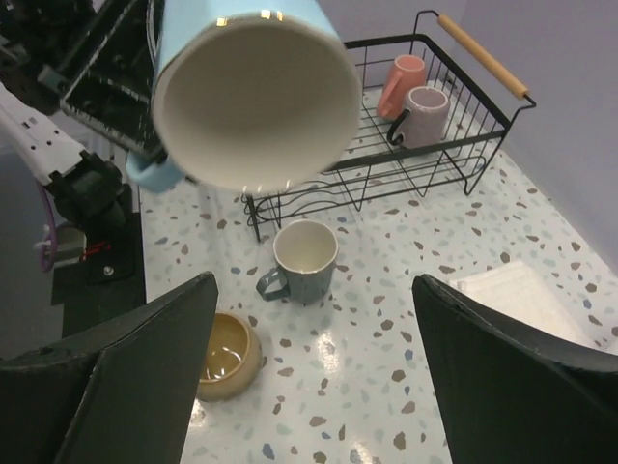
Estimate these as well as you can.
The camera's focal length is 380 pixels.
From the hand's current position, the light blue cup @ (254, 135) is to the left.
With respect to the fingers, the grey-teal mug @ (305, 246) is located on the left.
